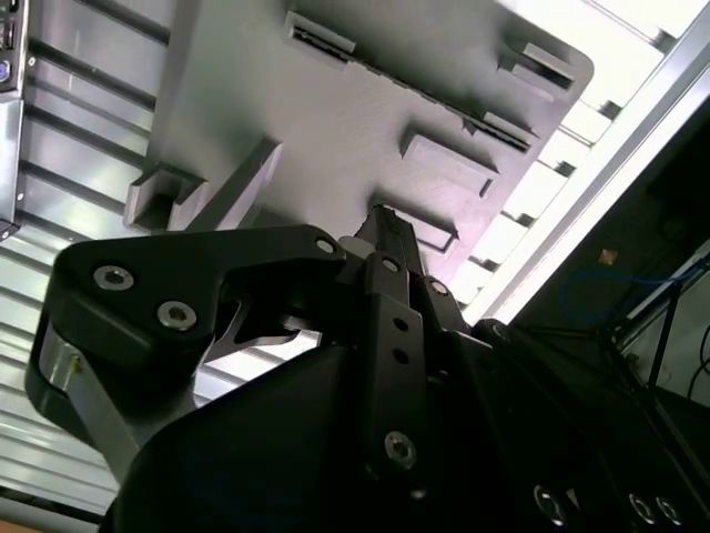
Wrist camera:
distance between the tray at (333, 121) and the spot at (670, 281) - 1.092 metres
the tray at (333, 121) camera range - 0.256 metres
distance from camera to the spot at (281, 189) - 0.279 metres
estimated depth of the spot at (254, 136) - 0.263 metres
deeper object, the spot at (670, 281) vs the spot at (374, 374) - the spot at (670, 281)
